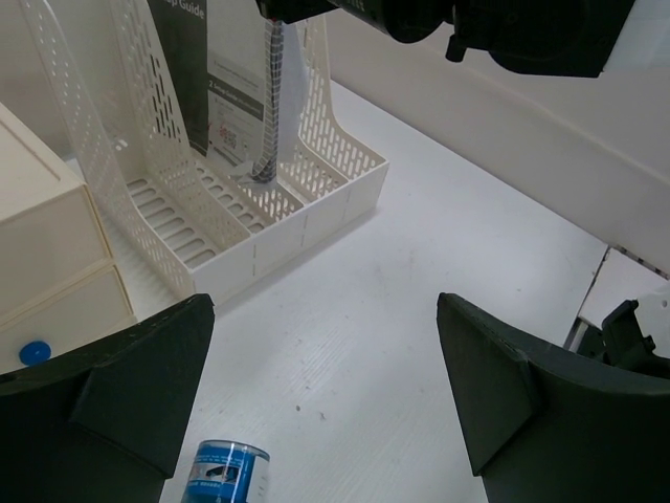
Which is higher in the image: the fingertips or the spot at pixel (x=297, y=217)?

The spot at pixel (x=297, y=217).

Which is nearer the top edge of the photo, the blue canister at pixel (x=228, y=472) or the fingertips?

The fingertips.

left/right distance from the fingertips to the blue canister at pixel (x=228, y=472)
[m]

0.082 m left.

